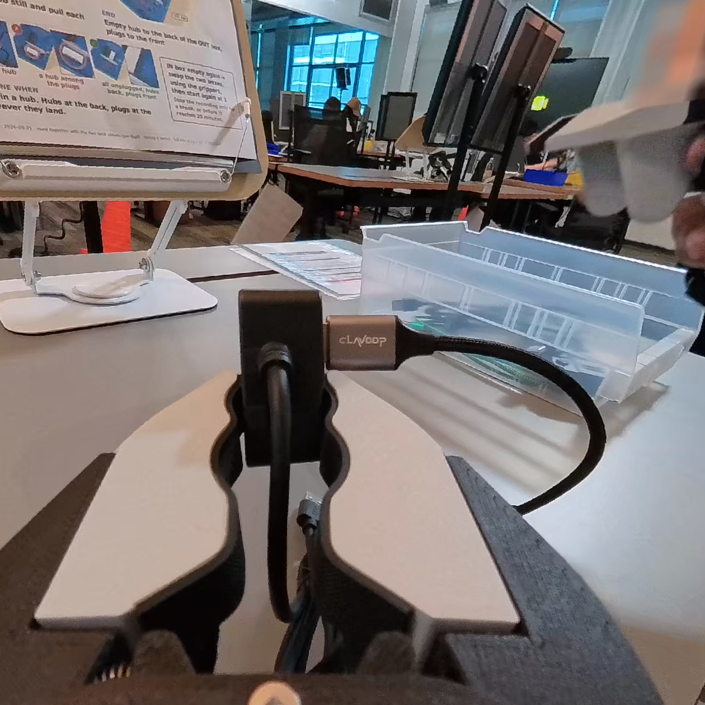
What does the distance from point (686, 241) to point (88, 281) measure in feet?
1.80

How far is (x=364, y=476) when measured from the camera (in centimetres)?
8.7

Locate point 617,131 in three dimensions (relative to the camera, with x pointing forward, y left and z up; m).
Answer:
(0.257, -0.123, 0.103)

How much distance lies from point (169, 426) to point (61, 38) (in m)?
0.42

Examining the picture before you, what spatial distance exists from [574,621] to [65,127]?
0.45m

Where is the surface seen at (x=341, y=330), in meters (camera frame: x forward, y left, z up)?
(0.131, 0.005, 0.005)

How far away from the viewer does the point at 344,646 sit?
0.17 metres

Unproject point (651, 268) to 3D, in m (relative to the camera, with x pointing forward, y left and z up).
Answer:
(0.539, -0.299, 0.079)

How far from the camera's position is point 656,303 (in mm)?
541

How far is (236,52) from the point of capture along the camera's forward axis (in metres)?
0.48

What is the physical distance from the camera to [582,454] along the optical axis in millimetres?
365

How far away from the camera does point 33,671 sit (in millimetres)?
47

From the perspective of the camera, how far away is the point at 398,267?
50.7 centimetres

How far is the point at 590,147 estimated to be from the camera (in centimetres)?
30.7

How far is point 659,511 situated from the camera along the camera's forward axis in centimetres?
31.5

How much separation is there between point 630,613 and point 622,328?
214 mm
